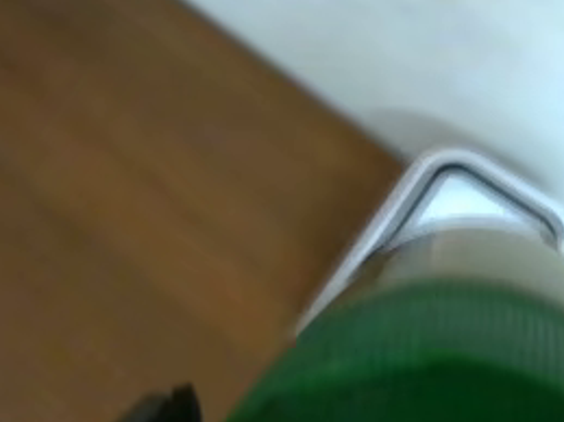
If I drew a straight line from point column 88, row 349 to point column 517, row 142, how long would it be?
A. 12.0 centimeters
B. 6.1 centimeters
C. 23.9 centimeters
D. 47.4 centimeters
C
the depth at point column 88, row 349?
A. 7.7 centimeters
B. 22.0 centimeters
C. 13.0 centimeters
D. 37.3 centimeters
D
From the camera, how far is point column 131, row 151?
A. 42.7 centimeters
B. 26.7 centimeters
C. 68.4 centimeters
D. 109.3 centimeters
A
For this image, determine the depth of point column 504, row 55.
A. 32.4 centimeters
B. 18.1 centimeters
A
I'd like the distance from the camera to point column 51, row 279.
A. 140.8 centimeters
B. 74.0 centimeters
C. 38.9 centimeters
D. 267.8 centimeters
C
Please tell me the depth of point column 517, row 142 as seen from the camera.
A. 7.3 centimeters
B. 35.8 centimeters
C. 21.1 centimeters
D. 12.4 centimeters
B
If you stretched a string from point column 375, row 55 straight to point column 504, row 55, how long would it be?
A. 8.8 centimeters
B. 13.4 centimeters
A
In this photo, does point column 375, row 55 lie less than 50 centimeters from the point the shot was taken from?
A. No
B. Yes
B
